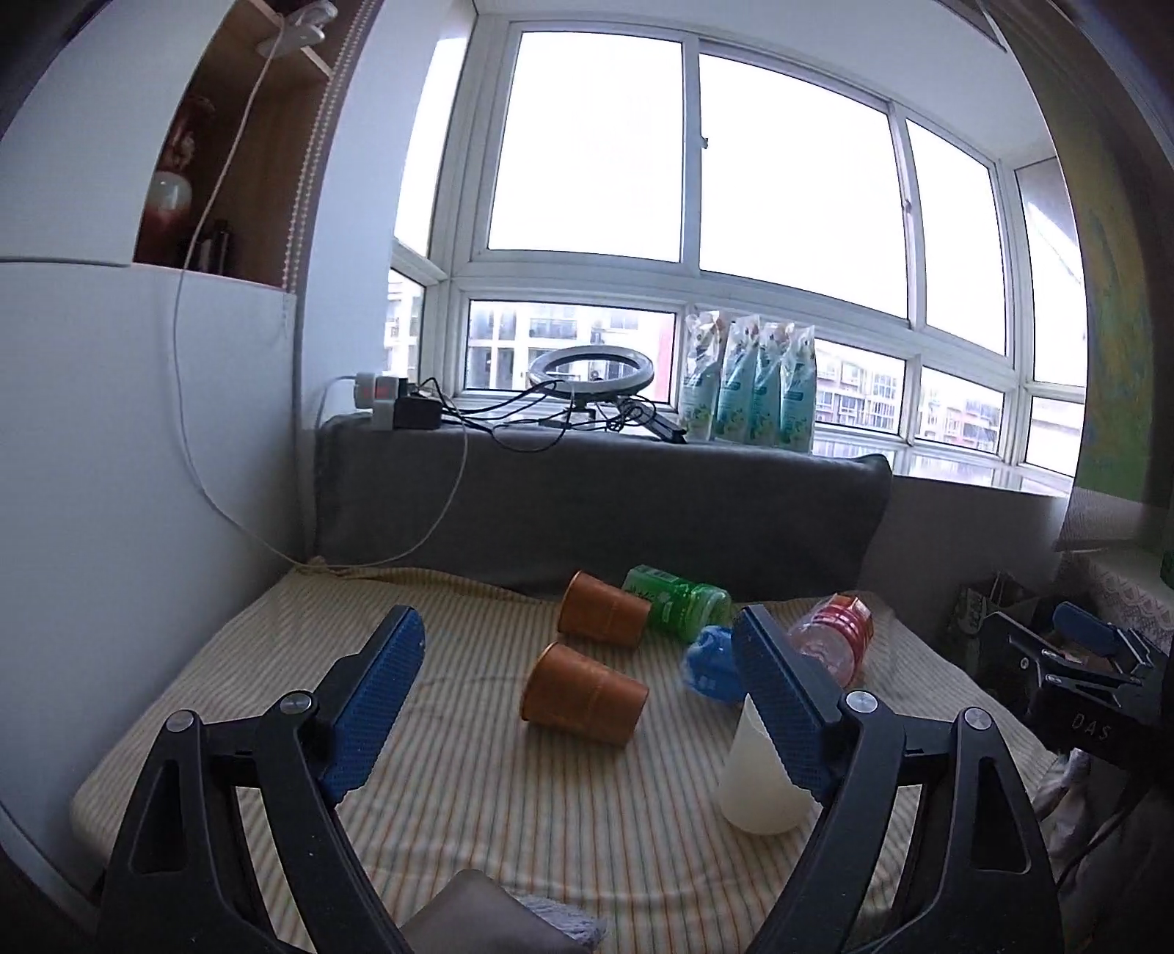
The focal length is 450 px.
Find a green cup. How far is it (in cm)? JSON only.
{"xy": [679, 604], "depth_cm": 45.8}
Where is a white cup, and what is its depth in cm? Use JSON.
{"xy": [760, 782], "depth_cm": 21.5}
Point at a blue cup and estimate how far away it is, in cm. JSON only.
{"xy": [709, 665], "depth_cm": 35.5}
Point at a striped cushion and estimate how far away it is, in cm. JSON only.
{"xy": [470, 823], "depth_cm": 22.6}
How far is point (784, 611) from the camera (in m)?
0.52
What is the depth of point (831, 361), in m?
1.31
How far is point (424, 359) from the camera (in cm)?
122.4
